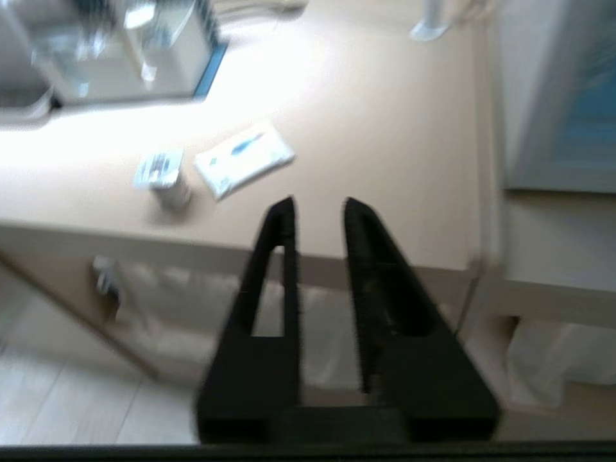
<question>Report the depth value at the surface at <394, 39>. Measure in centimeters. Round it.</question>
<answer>75 centimeters</answer>
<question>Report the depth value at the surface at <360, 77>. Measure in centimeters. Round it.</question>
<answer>69 centimeters</answer>
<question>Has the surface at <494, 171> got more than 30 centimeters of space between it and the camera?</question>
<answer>Yep</answer>
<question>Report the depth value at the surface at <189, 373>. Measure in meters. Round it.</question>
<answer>1.15 meters</answer>
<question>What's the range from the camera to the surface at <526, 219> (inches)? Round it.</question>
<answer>19 inches</answer>
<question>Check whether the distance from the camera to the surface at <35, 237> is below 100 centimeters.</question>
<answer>Yep</answer>
